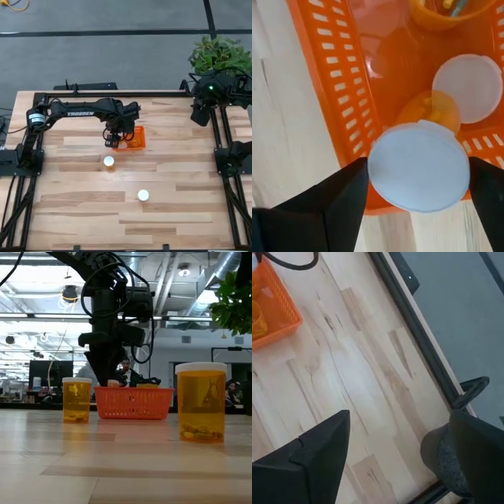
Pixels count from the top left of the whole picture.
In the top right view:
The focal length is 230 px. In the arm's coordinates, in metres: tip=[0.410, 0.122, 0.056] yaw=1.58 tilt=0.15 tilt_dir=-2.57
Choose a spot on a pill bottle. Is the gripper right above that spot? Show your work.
Pill bottle: at (418, 166)
Going straight down, the gripper lands at: (420, 167)
Error right in the image ≈ -0.001 m
Error up in the image ≈ 0.007 m
Image right, in the arm's axes = (cos(yaw), sin(yaw)) = (cos(1.58), sin(1.58)) = (-0.009, 1.000)
Image up, in the arm's axes = (-sin(yaw), cos(yaw)) = (-1.000, -0.009)
Move = error right × image right + error up × image up = -0.001 × (-0.009, 1.000) + 0.007 × (-1.000, -0.009) = (-0.007, -0.001) m
Goal = tip + move = (0.410, 0.122) + (-0.007, -0.001) = (0.403, 0.121) m
Length of the move = √((-0.007)² + (-0.001)²) = 0.007 m
Lined up (within 0.02 m)? 0.007 < 0.02, so yes
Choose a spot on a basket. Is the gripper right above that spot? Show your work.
Basket: at (348, 105)
Going straight down, the gripper lands at: (420, 167)
Error right in the image ≈ -0.039 m
Error up in the image ≈ 0.027 m
Image right, in the arm's axes = (cos(yaw), sin(yaw)) = (cos(1.58), sin(1.58)) = (-0.009, 1.000)
Image up, in the arm's axes = (-sin(yaw), cos(yaw)) = (-1.000, -0.009)
Move = error right × image right + error up × image up = -0.039 × (-0.009, 1.000) + 0.027 × (-1.000, -0.009) = (-0.027, -0.039) m
Goal = tip + move = (0.410, 0.122) + (-0.027, -0.039) = (0.383, 0.083) m
Length of the move = √((-0.027)² + (-0.039)²) = 0.047 m
Lined up (within 0.02 m)? 0.047 ≥ 0.02, so no
